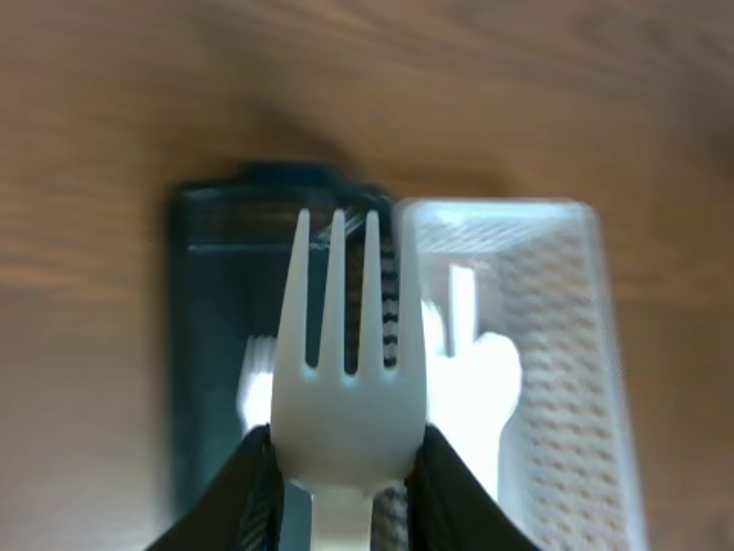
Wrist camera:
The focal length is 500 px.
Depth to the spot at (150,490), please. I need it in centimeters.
Roughly 28.5 centimeters.
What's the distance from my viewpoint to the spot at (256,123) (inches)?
13.6 inches from the camera.
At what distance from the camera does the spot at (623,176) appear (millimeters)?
Estimated at 464 millimeters.
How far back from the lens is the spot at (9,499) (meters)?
0.260 meters, roughly.
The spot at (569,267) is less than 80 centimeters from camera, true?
yes
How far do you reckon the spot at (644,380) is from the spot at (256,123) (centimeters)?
It comes to 38.1 centimeters.
